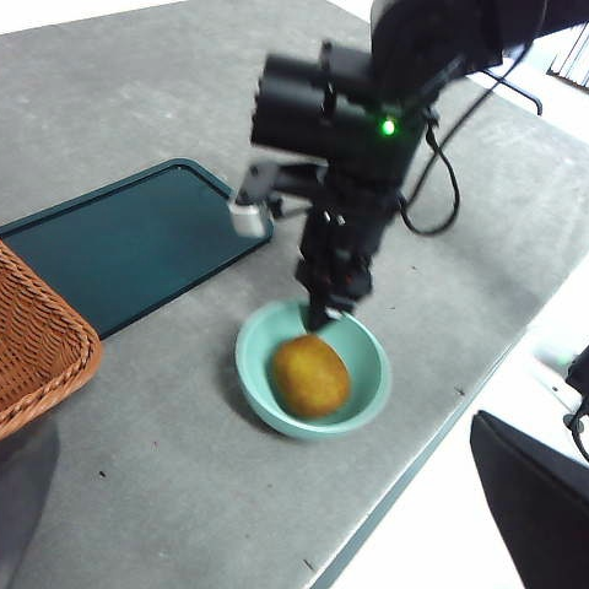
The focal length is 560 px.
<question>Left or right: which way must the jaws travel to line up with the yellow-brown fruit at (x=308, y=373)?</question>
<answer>Right.</answer>
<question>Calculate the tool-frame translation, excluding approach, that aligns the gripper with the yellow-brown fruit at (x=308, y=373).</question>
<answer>Right 0.032 m, then down 0.141 m.</answer>
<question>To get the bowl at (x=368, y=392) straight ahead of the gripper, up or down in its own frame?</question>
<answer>Down.</answer>
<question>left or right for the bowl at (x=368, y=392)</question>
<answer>Right.</answer>
